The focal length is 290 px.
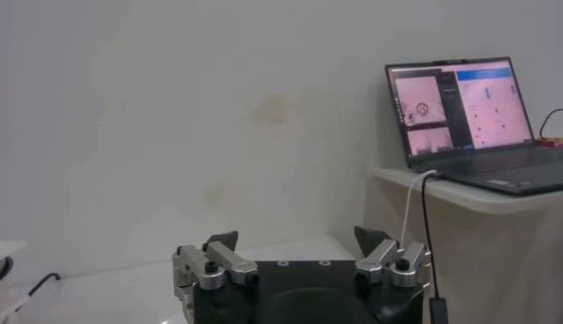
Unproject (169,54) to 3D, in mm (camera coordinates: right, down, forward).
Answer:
(-250, -247, 629)

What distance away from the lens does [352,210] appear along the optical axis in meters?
0.74

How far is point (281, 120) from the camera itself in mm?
689

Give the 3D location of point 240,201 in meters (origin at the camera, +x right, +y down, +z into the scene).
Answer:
(-0.103, 0.080, 0.691)

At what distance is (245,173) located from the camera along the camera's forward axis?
687 millimetres

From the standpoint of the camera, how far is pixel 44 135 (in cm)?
60.2

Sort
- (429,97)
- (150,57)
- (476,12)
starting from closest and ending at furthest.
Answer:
(150,57) → (429,97) → (476,12)

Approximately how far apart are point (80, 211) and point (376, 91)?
744 mm

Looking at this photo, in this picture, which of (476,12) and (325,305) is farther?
(476,12)

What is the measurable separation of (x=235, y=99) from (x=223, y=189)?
0.688ft

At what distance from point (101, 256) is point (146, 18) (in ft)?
1.75

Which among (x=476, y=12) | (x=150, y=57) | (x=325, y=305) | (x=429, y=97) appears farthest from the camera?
(x=476, y=12)

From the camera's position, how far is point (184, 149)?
0.66 m

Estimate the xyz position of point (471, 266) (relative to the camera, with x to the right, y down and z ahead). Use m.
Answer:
(0.504, 0.266, 0.772)

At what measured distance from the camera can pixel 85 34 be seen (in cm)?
59.5

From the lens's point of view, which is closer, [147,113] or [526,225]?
[147,113]

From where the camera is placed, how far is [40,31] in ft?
1.90

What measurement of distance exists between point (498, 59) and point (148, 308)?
979mm

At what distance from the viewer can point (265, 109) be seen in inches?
26.75

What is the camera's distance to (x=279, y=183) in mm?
703

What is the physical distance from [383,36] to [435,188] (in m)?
0.42

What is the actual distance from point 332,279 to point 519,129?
0.80m

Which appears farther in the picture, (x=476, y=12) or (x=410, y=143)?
(x=476, y=12)
